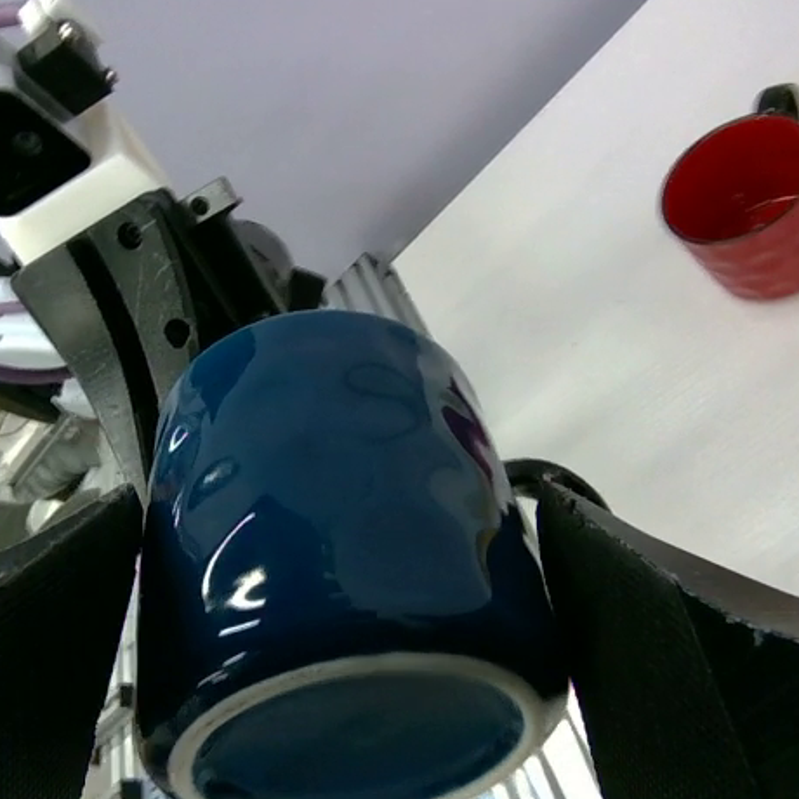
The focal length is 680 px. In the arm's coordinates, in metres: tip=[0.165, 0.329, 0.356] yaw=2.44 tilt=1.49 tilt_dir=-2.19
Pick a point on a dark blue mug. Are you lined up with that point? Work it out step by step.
Dark blue mug: at (351, 657)
Spot straight below the gripper: (789, 703)
Offset right in the picture ≈ 0.021 m (measured parallel to the ground, though from here the point appears left of the landing spot)
Offset up in the picture ≈ -0.041 m (measured parallel to the ground, though from here the point appears above the landing spot)
Picture right, in the arm's axes = (cos(yaw), sin(yaw)) = (cos(2.44), sin(2.44)) = (-0.764, 0.645)
Picture up, in the arm's axes = (-sin(yaw), cos(yaw)) = (-0.645, -0.764)
Move = offset right × picture right + offset up × picture up = 0.021 × (-0.764, 0.645) + (-0.041) × (-0.645, -0.764) = (0.010, 0.045) m
Goal = tip + move = (0.165, 0.329) + (0.010, 0.045) = (0.175, 0.374) m
Distance to move = √(0.010² + 0.045²) = 0.046 m
Lined up (within 0.02 m)? 0.046 ≥ 0.02, so no
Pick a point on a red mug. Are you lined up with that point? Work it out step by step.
Red mug: at (752, 200)
Spot straight below the gripper: (789, 703)
Offset right in the picture ≈ 0.088 m (measured parallel to the ground, though from here the point appears left of the landing spot)
Offset up in the picture ≈ 0.302 m
Picture right, in the arm's axes = (cos(yaw), sin(yaw)) = (cos(2.44), sin(2.44)) = (-0.764, 0.645)
Picture up, in the arm's axes = (-sin(yaw), cos(yaw)) = (-0.645, -0.764)
Move = offset right × picture right + offset up × picture up = 0.088 × (-0.764, 0.645) + 0.302 × (-0.645, -0.764) = (-0.262, -0.174) m
Goal = tip + move = (0.165, 0.329) + (-0.262, -0.174) = (-0.097, 0.155) m
Distance to move = √((-0.262)² + (-0.174)²) = 0.315 m
Lined up (within 0.02 m)? 0.315 ≥ 0.02, so no
